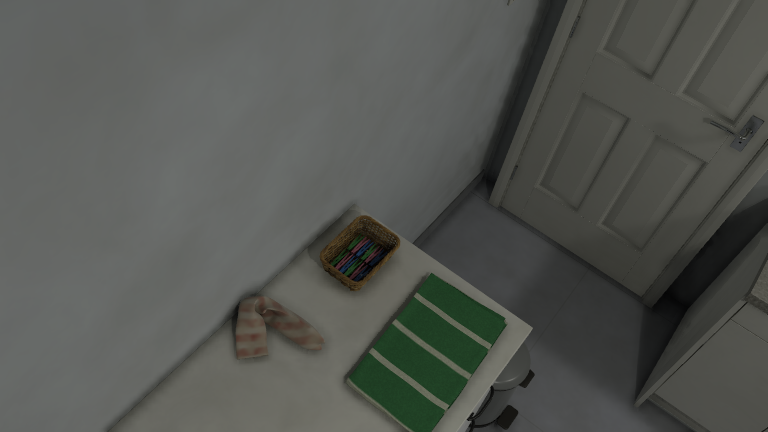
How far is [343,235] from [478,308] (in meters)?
0.434

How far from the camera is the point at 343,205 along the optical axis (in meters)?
2.168

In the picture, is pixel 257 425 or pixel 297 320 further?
pixel 297 320

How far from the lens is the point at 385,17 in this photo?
169.0 centimetres

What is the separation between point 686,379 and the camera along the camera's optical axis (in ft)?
8.527

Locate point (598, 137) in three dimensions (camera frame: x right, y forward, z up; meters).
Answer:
(0.831, 2.818, 0.304)

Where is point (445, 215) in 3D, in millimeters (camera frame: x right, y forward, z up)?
(279, 3301, 2)

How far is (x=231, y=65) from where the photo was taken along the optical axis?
4.256 ft

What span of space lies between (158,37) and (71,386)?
30.56 inches

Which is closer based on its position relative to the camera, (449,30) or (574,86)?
(449,30)

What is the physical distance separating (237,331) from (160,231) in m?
0.550

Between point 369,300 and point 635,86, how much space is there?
4.219 ft

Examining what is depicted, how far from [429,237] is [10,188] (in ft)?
7.686

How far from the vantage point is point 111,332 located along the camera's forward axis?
1482 millimetres

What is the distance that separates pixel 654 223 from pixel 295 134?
71.28 inches

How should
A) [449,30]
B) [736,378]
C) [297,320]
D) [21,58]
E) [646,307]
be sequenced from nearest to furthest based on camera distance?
1. [21,58]
2. [297,320]
3. [449,30]
4. [736,378]
5. [646,307]

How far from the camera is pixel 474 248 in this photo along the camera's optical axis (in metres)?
3.245

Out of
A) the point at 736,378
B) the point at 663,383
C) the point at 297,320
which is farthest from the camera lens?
the point at 663,383

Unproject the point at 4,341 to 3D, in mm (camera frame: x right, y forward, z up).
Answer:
(-633, 1213, -209)

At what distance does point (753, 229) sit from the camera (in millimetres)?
2755

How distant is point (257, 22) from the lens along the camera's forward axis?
4.225ft

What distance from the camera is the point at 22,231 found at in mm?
1098

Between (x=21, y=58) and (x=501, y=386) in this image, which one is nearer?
(x=21, y=58)
